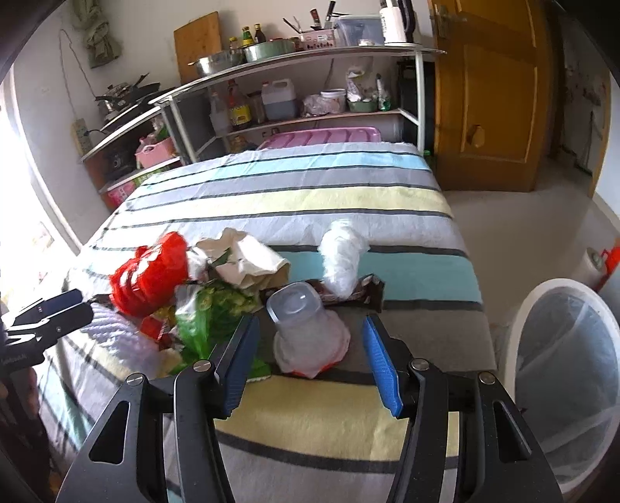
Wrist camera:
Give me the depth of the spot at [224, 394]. 6.5 centimeters
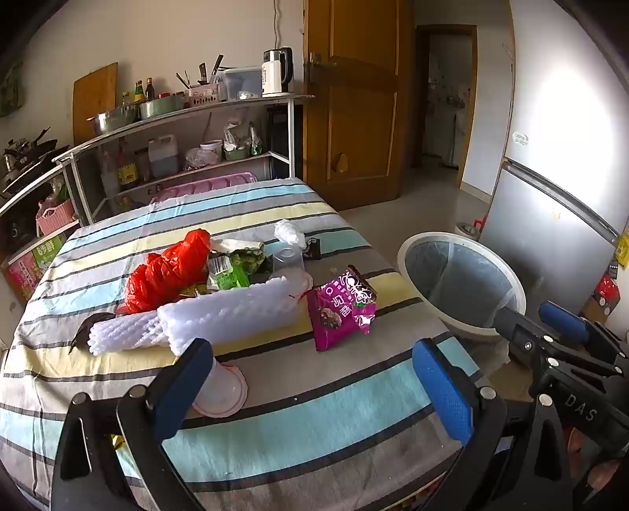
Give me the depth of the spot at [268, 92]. 81.1 centimeters
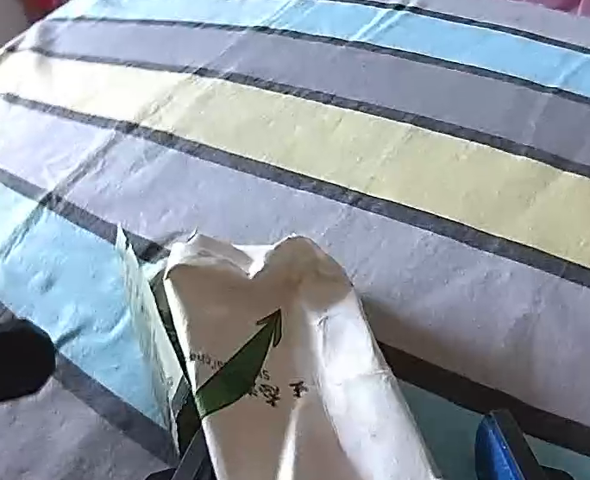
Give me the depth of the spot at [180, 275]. 12.9 centimeters
